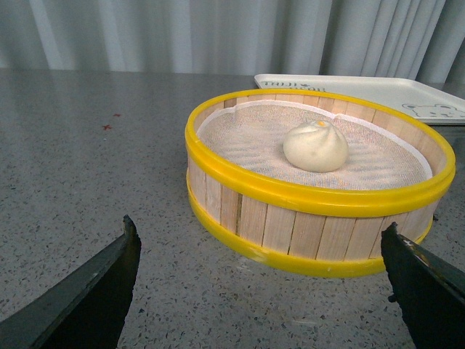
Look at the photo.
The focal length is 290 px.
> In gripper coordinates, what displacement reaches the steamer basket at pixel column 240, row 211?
left by 0.3 cm, down by 4.5 cm and forward by 7.8 cm
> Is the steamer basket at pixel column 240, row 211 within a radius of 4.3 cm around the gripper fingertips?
no
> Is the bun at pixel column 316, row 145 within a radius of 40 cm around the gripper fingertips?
yes
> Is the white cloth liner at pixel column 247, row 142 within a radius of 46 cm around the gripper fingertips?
yes
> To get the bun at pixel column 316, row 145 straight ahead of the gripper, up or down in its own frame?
down
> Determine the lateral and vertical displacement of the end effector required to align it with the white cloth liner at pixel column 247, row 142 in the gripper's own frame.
right by 0.7 cm and down by 5.0 cm
